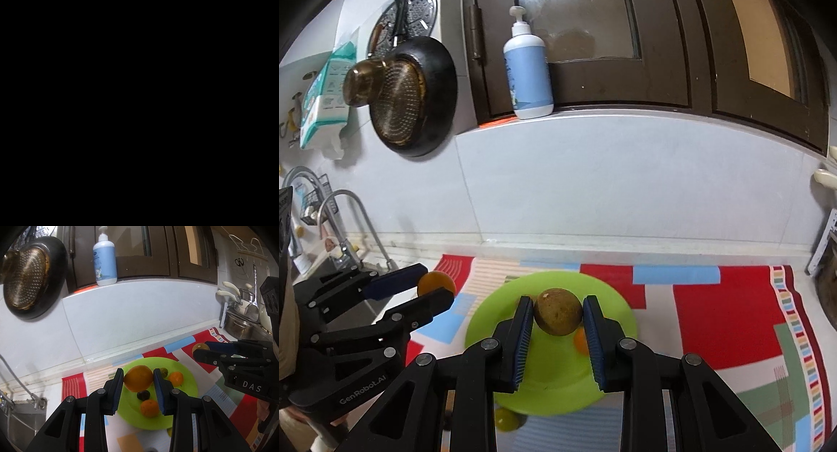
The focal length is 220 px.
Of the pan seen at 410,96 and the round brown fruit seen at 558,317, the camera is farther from the pan.
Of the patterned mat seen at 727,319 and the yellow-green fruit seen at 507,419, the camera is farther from the patterned mat.
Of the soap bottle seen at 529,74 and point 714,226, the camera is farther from point 714,226.
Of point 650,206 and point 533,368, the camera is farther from point 650,206.
